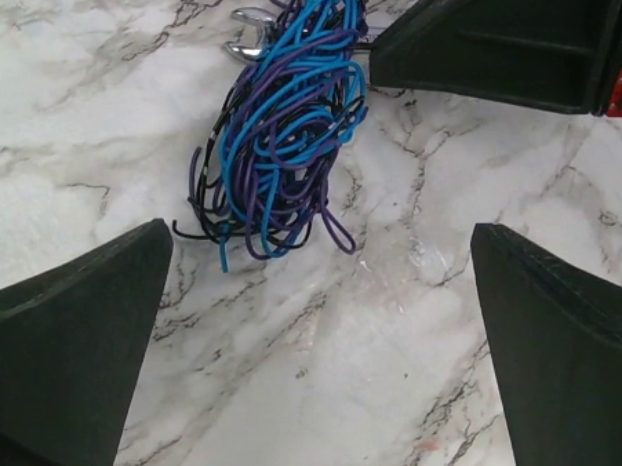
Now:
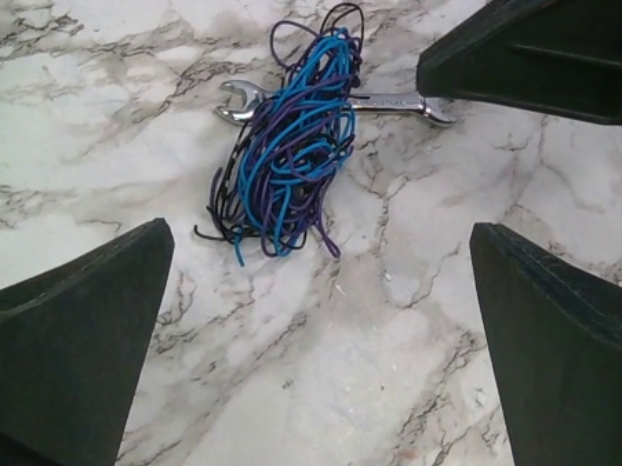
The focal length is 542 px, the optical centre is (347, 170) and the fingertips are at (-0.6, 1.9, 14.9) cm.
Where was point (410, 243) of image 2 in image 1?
[446, 211]
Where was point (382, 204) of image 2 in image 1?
[418, 165]
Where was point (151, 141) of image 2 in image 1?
[144, 84]
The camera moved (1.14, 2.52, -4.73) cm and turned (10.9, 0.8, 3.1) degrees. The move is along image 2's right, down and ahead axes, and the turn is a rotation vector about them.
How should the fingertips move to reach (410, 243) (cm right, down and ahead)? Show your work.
Match in image 1: (446, 211)
Lens distortion: small
Corrected for the turn = (446, 211) rotated by (-10.9, -0.8, -3.1) degrees = (446, 312)
Disparity in y = 312 − 243 = 69 px
Pixels from centre = 312 − 170 = 142 px
Depth = (focal length × move down − pixels from centre × move ahead) ÷ disparity = (542 × 2.52 − 142 × (-4.73)) ÷ 69 = (1365.84 − (-671.66)) ÷ 69 = 2037.5 ÷ 69 = 29.5 cm
Right of the camera = (x − centre x) × depth ÷ focal length = (410 − 347) × 29.5 ÷ 542 = 3.4 cm
Down from the camera = (y − centre y) × depth ÷ focal length = (243 − 170) × 29.5 ÷ 542 = 4.0 cm
From the fingertips = (right, down, depth) − fingertips = (3.4, 4.0, 29.5) − (-0.6, 1.9, 14.9) = (4.0, 2.1, 14.6) cm
Would closing now pinch that exact spot? no
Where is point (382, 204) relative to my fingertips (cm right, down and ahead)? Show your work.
Match in image 1: (418, 165)
Lens distortion: small
Corrected for the turn = (418, 165) rotated by (-10.9, -0.8, -3.1) degrees = (414, 265)
Disparity in y = 265 − 204 = 61 px
Pixels from centre = 265 − 170 = 95 px
Depth = (focal length × move down − pixels from centre × move ahead) ÷ disparity = (542 × 2.52 − 95 × (-4.73)) ÷ 61 = (1365.84 − (-449.35)) ÷ 61 = 1815.19 ÷ 61 = 29.8 cm
Right of the camera = (x − centre x) × depth ÷ focal length = (382 − 347) × 29.8 ÷ 542 = 1.9 cm
Down from the camera = (y − centre y) × depth ÷ focal length = (204 − 170) × 29.8 ÷ 542 = 1.9 cm
From the fingertips = (right, down, depth) − fingertips = (1.9, 1.9, 29.8) − (-0.6, 1.9, 14.9) = (2.5, 0.0, 14.9) cm
Would closing now pinch that exact spot? no
